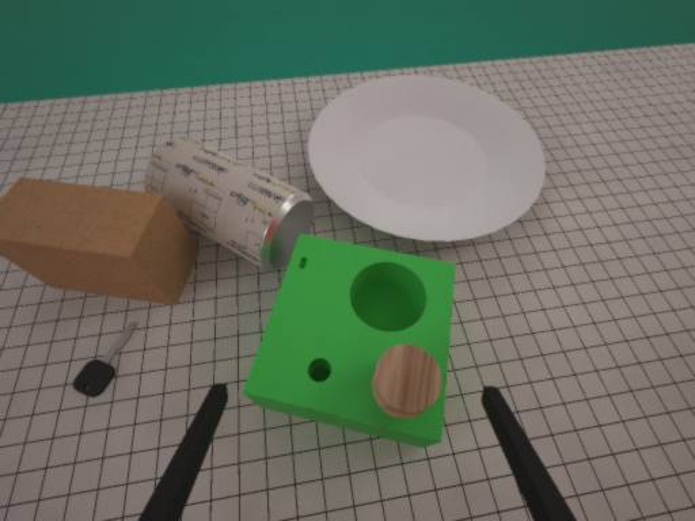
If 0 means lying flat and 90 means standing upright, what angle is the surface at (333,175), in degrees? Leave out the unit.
21
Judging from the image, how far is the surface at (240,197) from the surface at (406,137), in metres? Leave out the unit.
0.201
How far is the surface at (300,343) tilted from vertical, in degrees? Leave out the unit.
90
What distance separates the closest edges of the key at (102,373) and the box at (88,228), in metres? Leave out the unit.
0.017
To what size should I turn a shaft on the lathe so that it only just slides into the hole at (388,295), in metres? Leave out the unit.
0.049
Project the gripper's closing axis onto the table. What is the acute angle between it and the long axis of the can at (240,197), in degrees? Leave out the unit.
30
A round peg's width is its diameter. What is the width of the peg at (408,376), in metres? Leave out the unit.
0.033
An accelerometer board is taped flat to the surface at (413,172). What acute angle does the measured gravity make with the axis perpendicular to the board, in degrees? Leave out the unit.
0
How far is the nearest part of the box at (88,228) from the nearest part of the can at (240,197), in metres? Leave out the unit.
0.005
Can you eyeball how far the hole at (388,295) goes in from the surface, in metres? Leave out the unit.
0.036
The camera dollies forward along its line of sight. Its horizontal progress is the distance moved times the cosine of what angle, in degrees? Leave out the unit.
59
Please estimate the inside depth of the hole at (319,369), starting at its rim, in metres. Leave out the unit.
0.023
